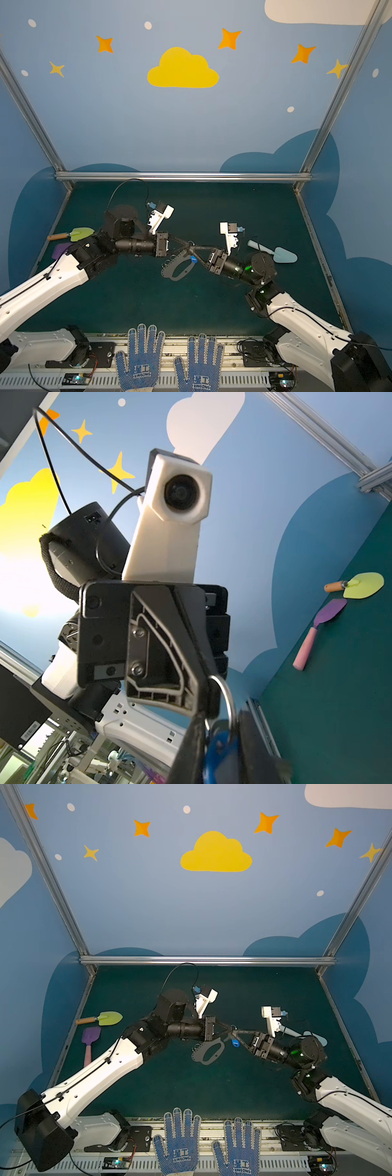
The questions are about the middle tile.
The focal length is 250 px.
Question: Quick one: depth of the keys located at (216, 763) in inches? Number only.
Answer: 3.0

